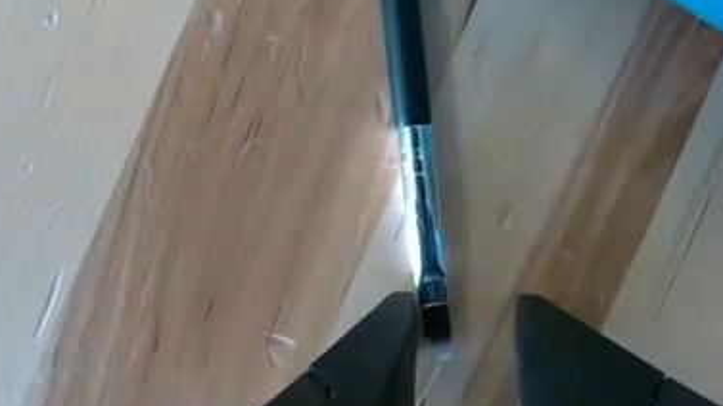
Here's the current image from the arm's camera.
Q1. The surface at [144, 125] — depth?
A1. 0.105 m

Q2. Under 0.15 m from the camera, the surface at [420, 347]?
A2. yes

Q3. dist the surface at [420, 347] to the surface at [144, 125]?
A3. 0.059 m

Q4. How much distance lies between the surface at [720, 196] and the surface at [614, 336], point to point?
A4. 0.030 m

